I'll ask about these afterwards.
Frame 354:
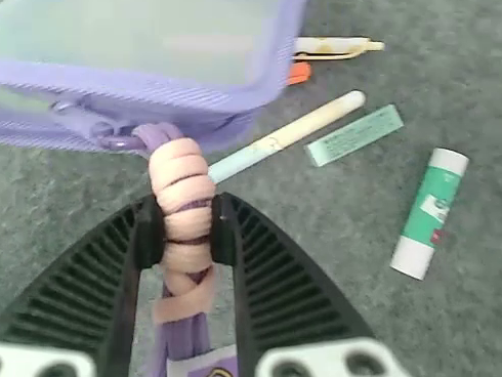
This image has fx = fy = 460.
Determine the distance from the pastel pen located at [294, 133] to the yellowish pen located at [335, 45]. 2.5 inches
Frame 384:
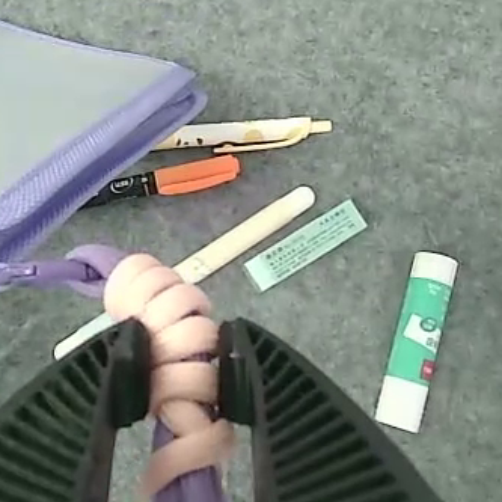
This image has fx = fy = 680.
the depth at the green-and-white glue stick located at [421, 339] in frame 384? 12.4 inches
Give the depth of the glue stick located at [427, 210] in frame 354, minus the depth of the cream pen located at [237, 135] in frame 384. -1.9 inches
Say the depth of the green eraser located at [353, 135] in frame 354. 12.0 inches
